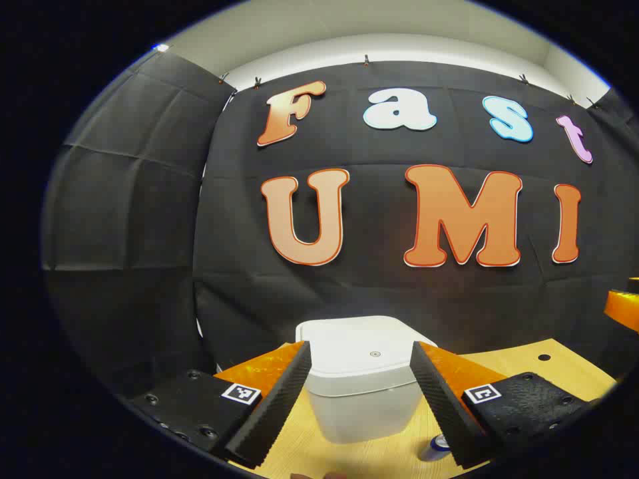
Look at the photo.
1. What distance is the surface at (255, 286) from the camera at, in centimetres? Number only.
77.5
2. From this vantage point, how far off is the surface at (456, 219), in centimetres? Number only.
52.3
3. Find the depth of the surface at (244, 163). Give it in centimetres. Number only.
78.8
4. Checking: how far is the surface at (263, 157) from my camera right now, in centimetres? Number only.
76.1
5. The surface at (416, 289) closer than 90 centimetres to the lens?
yes
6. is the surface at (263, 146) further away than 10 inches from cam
yes
